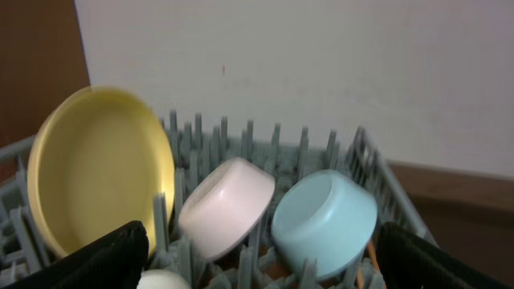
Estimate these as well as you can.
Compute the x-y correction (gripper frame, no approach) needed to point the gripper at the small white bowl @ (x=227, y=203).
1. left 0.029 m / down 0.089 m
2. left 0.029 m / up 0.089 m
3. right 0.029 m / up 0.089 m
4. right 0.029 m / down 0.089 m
1

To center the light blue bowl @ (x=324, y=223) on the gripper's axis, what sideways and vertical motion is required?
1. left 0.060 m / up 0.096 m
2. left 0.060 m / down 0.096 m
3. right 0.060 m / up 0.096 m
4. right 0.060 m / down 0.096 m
4

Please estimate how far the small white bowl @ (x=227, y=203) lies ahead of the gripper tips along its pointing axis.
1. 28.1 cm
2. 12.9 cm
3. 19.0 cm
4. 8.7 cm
2

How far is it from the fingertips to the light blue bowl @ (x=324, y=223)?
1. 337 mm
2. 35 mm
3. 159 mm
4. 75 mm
3

